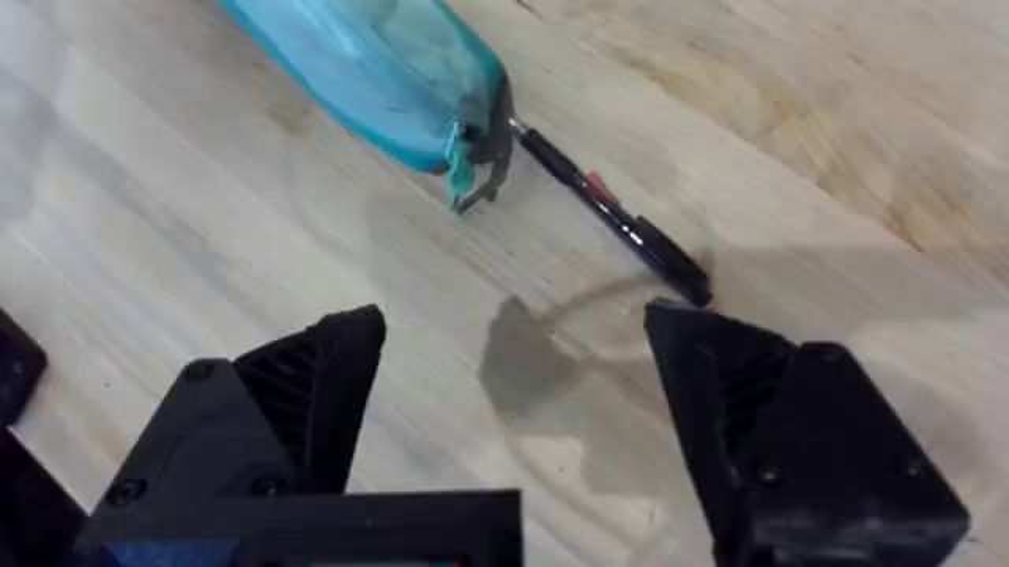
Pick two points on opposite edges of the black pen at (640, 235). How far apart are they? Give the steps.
True span ~ 14.1 cm
Endpoints: (511, 116), (711, 300)
Apparent span = sqrt((711 - 511)**2 + (300 - 116)**2) = 272 px
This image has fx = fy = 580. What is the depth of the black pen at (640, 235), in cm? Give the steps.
Distance from the camera = focal length * true span / apparent span = 580 * 14.1 / 272 = 30.1 cm
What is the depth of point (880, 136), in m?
0.265
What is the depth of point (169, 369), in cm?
38.5
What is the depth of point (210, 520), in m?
0.098
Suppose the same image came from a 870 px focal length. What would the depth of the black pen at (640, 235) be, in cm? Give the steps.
Distance from the camera = focal length * true span / apparent span = 870 * 14.1 / 272 = 45.1 cm
